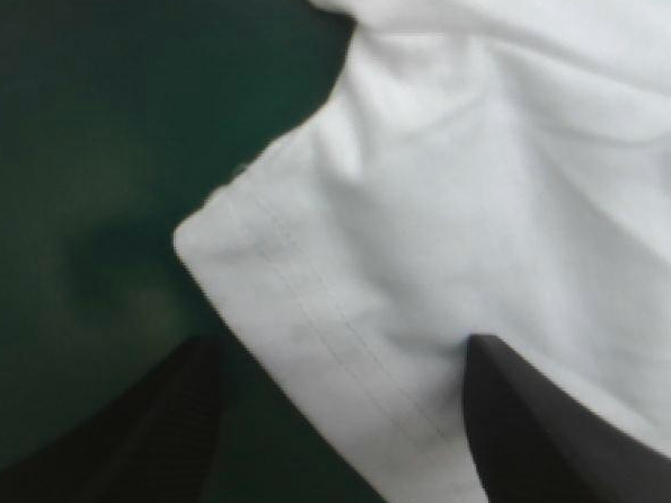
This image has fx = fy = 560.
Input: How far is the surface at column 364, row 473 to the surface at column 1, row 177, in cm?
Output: I'd say 9.9 cm.
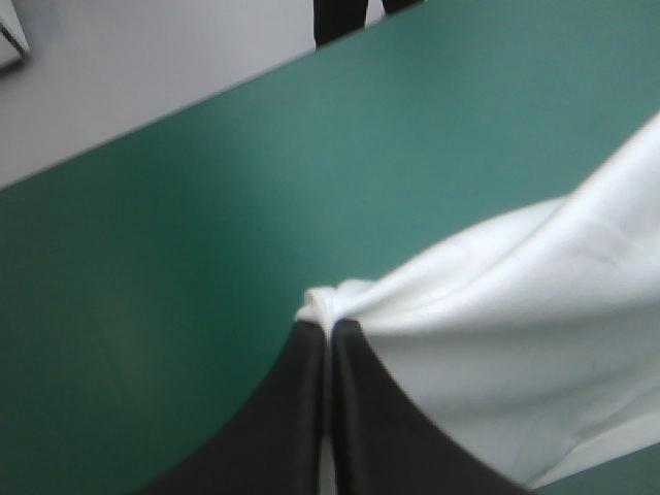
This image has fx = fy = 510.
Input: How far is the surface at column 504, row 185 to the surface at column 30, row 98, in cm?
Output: I'd say 205.9 cm.
